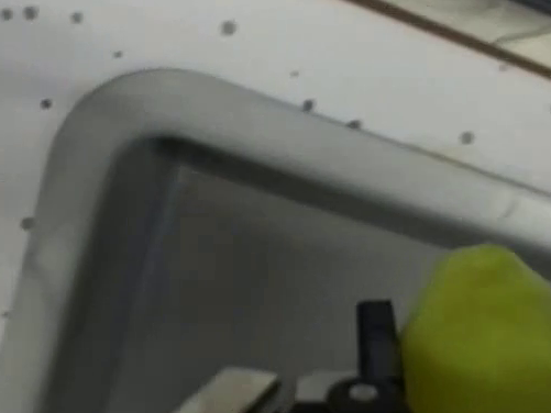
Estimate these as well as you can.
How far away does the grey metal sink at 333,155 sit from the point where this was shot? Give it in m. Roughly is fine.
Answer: Around 0.19 metres.
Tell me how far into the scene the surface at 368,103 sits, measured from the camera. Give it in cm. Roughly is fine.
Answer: 19 centimetres, roughly.
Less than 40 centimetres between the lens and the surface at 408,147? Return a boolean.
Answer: true
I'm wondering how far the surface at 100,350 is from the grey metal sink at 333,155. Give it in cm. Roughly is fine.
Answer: Just about 11 centimetres.
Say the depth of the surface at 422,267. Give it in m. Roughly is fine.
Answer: Roughly 0.25 metres from the viewpoint.
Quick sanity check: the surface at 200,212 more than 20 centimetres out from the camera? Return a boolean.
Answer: true
